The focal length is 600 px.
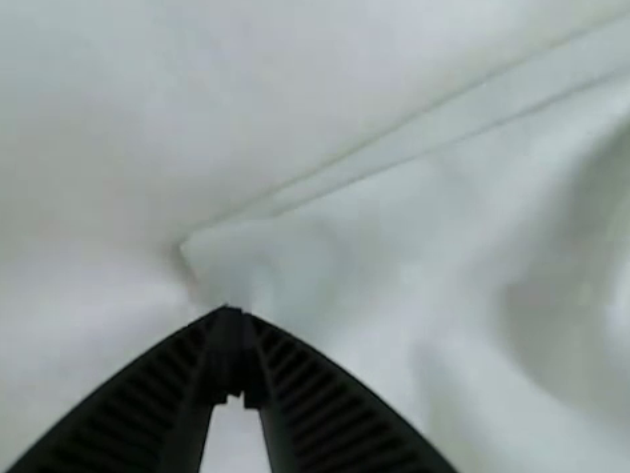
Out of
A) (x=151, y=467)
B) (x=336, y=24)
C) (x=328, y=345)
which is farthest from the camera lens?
(x=328, y=345)

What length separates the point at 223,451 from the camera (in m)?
0.15

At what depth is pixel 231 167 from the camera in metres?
0.12

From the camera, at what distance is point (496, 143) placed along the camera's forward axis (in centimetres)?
12.6

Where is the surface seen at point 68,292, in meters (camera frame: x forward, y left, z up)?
(0.131, 0.055, -0.012)

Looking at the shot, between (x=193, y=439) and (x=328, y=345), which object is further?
(x=328, y=345)

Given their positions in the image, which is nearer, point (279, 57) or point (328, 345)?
point (279, 57)

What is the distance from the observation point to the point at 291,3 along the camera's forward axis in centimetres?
11.0

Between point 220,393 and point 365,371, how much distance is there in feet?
0.15

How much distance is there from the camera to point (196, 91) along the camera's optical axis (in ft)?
0.38

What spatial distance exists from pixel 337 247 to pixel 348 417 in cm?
4.7

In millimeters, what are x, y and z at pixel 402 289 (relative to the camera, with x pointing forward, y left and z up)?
(143, -21, -13)

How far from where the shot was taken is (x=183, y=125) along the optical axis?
11.8 centimetres

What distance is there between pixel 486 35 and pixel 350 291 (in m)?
0.06

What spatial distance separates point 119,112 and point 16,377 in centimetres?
7.1

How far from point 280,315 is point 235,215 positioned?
0.03m

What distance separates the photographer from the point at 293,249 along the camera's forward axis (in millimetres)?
135

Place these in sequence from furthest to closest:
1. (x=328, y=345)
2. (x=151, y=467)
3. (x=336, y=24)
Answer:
(x=328, y=345) > (x=336, y=24) > (x=151, y=467)

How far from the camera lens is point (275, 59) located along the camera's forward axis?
0.11m

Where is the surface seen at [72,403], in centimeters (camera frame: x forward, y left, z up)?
(14.3, 5.9, -4.1)

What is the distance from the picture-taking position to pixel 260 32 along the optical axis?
0.367 ft

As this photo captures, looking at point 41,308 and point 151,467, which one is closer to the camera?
point 151,467

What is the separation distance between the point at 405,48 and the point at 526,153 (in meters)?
0.03
